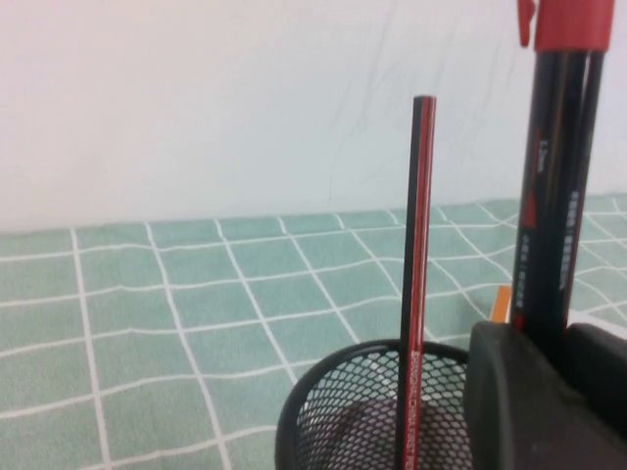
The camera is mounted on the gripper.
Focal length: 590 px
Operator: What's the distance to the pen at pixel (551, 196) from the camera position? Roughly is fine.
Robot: 10 cm.
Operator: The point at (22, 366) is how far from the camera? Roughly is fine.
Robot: 35 cm.
